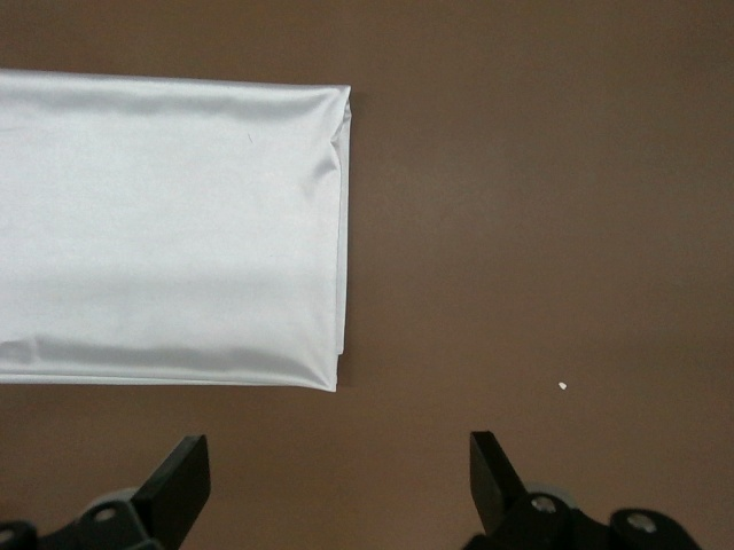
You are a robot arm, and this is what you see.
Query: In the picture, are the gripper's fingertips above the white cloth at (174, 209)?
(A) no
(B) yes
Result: A
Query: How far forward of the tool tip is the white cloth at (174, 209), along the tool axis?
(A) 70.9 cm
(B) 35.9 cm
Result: B
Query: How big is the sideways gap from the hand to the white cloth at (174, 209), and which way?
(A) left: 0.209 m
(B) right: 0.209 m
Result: A
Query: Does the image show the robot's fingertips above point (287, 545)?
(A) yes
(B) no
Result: A
